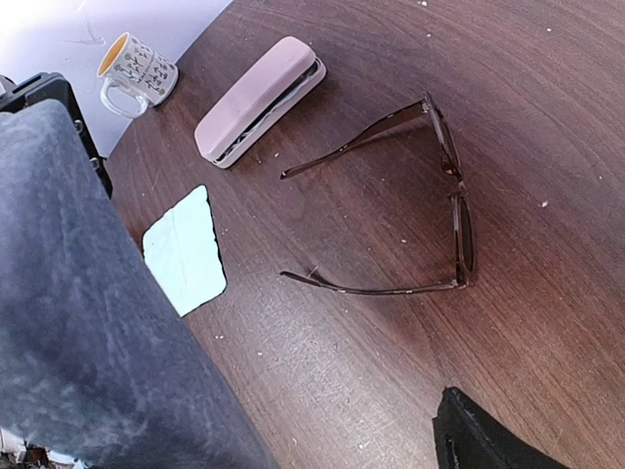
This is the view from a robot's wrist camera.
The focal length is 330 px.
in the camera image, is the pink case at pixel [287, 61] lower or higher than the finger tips higher
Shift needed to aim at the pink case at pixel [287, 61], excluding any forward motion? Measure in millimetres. 33 mm left / 124 mm up
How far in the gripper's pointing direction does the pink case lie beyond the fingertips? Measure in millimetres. approx. 291 mm
